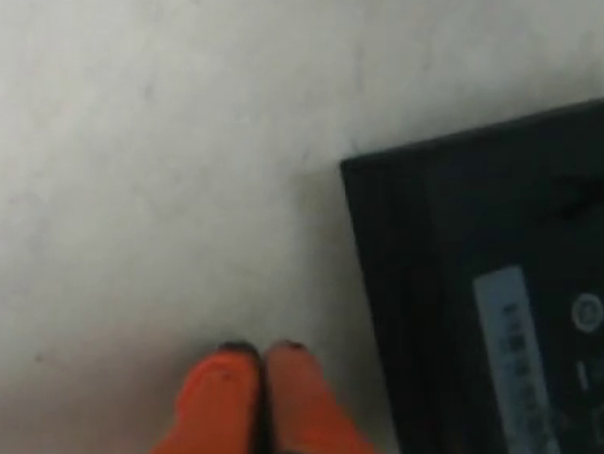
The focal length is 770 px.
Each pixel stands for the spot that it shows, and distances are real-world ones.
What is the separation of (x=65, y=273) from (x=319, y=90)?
0.06 m

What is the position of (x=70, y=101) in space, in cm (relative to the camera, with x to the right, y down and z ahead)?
(-3.7, -2.0, 12.1)

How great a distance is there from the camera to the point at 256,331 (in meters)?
0.13

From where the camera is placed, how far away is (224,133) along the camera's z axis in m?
0.13

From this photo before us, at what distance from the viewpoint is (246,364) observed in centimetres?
10.7

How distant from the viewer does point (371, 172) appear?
0.13 metres

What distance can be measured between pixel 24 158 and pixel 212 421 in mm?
54

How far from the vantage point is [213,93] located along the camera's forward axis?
13.1 centimetres

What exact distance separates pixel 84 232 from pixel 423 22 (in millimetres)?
75

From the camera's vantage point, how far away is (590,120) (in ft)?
0.42

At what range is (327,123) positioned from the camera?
0.14m

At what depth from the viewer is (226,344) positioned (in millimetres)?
120

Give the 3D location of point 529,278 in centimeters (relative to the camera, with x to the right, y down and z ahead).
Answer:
(3.5, 0.8, 12.3)

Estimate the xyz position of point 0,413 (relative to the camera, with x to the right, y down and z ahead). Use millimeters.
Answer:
(-45, 28, 117)

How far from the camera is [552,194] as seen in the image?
0.12 meters

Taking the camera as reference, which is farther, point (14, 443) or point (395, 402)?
point (395, 402)

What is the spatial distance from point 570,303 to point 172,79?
0.241 feet

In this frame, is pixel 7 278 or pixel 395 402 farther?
pixel 395 402

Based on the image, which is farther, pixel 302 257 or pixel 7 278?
pixel 302 257

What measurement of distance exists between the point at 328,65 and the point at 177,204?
1.49 inches

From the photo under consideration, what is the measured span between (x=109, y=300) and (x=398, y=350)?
0.05 metres
